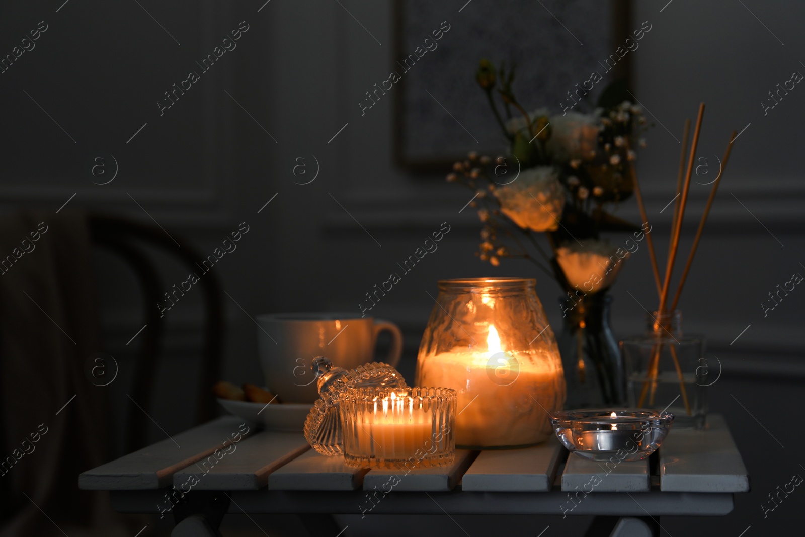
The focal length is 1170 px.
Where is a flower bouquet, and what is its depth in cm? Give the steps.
Position in the image: (563, 209)
Endpoints: (512, 67), (599, 402)
Size in pixels = sqrt((599 - 512)**2 + (402 - 67)**2) = 346 px
Physical size ~ 32.0 cm
Distance = focal length * physical size / size in pixels = 1170 * 32.0 / 346 = 108.2 cm
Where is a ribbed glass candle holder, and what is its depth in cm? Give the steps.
Position in the image: (398, 427)
Endpoints: (341, 427), (454, 428)
Size in pixels = sqrt((454 - 341)**2 + (428 - 427)**2) = 113 px
Physical size ~ 8.5 cm
Distance = focal length * physical size / size in pixels = 1170 * 8.5 / 113 = 88.0 cm
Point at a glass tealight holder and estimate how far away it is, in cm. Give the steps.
Position in the image: (612, 432)
Endpoints: (554, 429), (666, 432)
Size in pixels = sqrt((666 - 554)**2 + (432 - 429)**2) = 112 px
Physical size ~ 8.4 cm
Distance = focal length * physical size / size in pixels = 1170 * 8.4 / 112 = 87.8 cm
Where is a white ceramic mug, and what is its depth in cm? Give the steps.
Position in the image: (312, 342)
Endpoints: (261, 358), (399, 331)
Size in pixels = sqrt((399 - 261)**2 + (358 - 331)**2) = 141 px
Physical size ~ 12.5 cm
Distance = focal length * physical size / size in pixels = 1170 * 12.5 / 141 = 103.7 cm
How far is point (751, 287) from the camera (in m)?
1.367
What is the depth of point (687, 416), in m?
1.043
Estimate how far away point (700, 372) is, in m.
1.035
